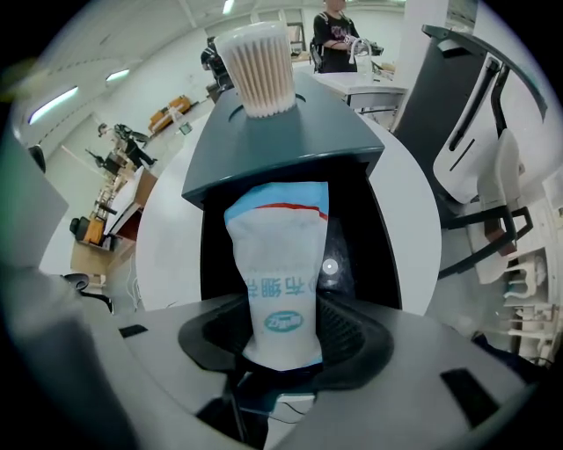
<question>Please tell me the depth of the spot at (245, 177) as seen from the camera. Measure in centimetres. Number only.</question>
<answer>8.2</answer>
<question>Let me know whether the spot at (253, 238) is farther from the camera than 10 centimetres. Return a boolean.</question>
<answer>False</answer>
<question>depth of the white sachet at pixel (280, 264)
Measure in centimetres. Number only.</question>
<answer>7.8</answer>
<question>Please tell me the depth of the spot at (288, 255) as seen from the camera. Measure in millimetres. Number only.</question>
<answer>80</answer>
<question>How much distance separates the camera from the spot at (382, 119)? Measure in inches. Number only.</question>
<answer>44.3</answer>
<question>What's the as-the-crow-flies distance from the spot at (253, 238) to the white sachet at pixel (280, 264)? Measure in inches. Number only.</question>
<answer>0.9</answer>
